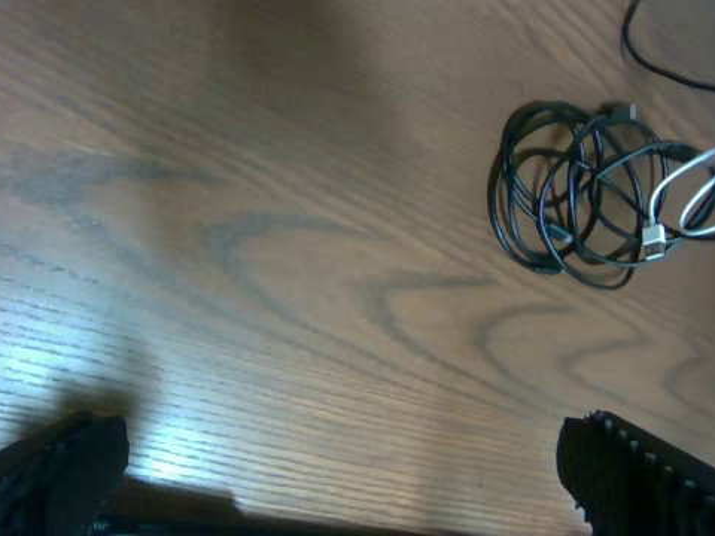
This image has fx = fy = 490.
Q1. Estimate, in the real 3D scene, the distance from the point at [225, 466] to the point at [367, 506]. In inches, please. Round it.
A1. Just about 4 inches.

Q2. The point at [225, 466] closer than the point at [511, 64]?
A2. Yep

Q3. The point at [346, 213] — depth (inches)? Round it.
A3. 13 inches, roughly.

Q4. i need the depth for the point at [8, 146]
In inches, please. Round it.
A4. The depth is 10 inches.

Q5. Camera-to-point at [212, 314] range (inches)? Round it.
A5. Roughly 11 inches.

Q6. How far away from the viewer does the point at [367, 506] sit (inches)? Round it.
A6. Estimated at 14 inches.

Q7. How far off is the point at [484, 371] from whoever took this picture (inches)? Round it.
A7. Estimated at 15 inches.

